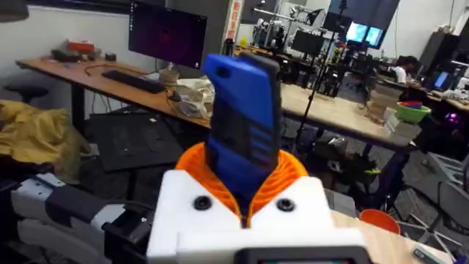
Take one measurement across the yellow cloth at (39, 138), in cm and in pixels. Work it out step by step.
Physical size ≈ 28.3 cm
Opposite edges: (31, 162), (50, 110)
Size in pixels = sqrt((50 - 31)^2 + (162 - 110)^2) = 55 px
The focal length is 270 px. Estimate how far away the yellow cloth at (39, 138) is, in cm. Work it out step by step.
Depth = focal length * physical size / size in pixels = 270 * 28.3 / 55 = 138.9 cm
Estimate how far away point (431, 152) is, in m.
3.535
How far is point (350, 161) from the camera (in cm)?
236.7
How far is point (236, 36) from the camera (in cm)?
314.6
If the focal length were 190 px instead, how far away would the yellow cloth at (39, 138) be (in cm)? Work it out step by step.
Depth = focal length * physical size / size in pixels = 190 * 28.3 / 55 = 97.8 cm
